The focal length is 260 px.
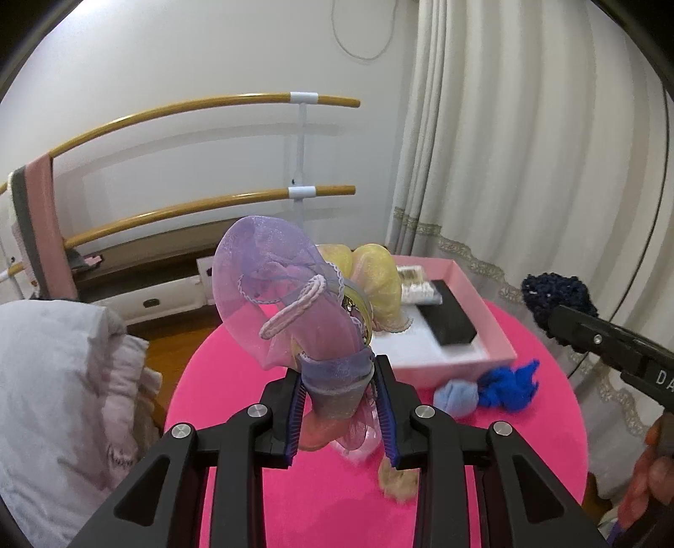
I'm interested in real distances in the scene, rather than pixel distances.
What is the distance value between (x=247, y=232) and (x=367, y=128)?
1.658 m

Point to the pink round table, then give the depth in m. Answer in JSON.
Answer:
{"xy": [320, 498], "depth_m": 0.202}

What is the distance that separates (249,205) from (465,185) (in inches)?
46.74

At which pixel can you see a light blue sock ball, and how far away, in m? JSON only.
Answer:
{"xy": [457, 396], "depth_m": 0.266}

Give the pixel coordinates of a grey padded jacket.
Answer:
[55, 401]

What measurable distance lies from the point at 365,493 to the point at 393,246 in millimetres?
1787

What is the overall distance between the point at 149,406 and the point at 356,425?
2.926 ft

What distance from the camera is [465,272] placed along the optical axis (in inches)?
51.47

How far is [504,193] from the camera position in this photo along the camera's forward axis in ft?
3.198

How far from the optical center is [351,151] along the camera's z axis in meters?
1.477

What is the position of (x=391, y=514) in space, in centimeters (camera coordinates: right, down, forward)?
(4.9, 21.7, 18.9)

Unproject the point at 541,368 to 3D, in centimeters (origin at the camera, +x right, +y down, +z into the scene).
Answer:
(33.5, 12.8, 33.9)

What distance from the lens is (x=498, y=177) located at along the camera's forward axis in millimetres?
946

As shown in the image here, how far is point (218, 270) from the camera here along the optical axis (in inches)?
3.56

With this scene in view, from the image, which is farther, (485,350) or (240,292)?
(485,350)

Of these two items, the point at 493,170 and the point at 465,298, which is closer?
the point at 465,298

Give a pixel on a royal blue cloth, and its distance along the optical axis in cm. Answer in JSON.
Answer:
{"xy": [510, 386], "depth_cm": 26.2}

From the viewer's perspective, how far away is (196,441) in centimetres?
6.3

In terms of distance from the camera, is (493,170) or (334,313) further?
(493,170)

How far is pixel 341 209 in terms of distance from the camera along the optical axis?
5.684ft

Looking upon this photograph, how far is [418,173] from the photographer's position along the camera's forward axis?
1.364 metres
